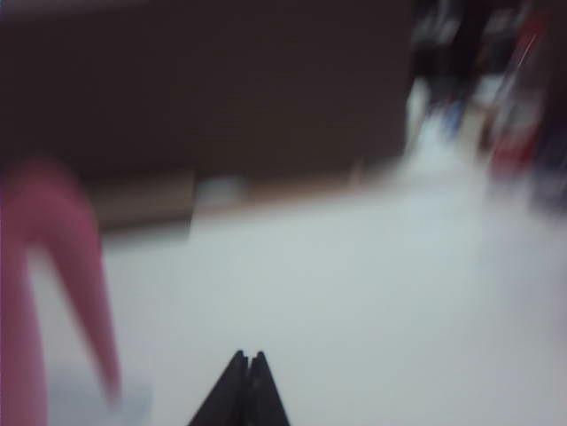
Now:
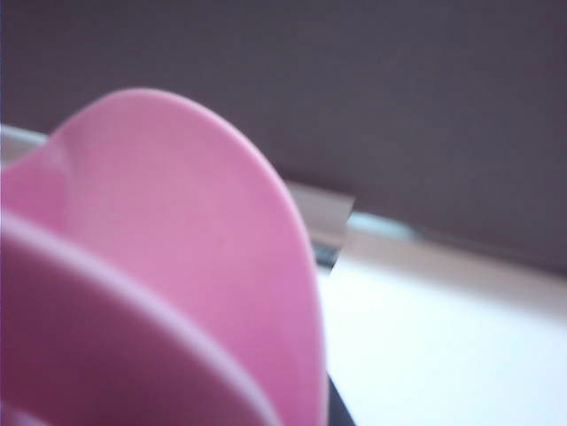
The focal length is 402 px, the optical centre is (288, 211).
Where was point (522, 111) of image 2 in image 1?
[265, 90]
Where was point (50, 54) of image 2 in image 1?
out of view
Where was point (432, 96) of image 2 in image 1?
[209, 96]
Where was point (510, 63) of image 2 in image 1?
[244, 63]
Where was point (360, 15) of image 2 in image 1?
[141, 59]
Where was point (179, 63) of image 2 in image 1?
[24, 127]
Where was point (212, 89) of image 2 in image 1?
[57, 137]
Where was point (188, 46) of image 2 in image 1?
[27, 113]
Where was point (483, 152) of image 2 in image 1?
[256, 121]
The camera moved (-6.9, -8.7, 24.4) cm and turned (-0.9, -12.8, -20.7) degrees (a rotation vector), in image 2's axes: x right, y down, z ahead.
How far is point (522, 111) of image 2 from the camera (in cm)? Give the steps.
In image 1: (265, 90)
Lens distortion: small
Without the rotation = (265, 90) rotated by (0.9, 12.8, 20.7) degrees = (401, 96)
Shift in x = 401 - 522 = -121 px
Pixels from centre = 401 - 288 = 113 px
Depth = (focal length * move right - pixels from centre * move ahead) / shift = (402 * (-6.9) - 113 * 24.4) / (-121) = (-2773.8 - 2757.2) / (-121) = -5531 / (-121) = 45.7 cm
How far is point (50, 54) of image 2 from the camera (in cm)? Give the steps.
In image 1: out of view, so can't triangulate
Depth ≈ 59.1 cm
